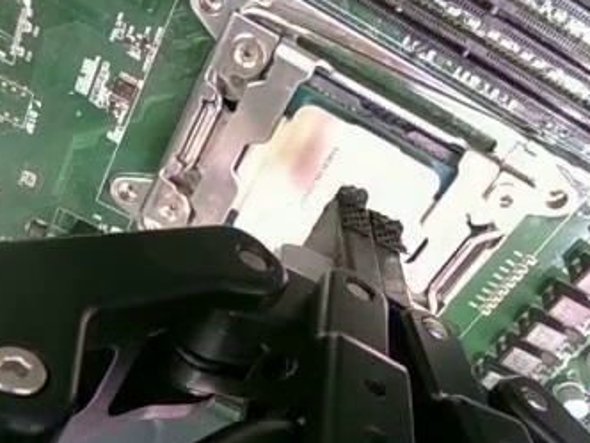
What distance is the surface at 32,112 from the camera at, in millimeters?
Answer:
181 mm.
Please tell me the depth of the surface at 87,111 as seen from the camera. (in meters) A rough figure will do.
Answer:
0.18 m.
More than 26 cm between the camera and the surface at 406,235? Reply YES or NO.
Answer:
NO.
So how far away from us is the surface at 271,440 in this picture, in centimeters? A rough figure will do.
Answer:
8 cm.
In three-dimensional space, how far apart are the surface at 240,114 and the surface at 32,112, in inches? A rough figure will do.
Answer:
2 in.
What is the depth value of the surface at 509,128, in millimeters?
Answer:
165 mm.
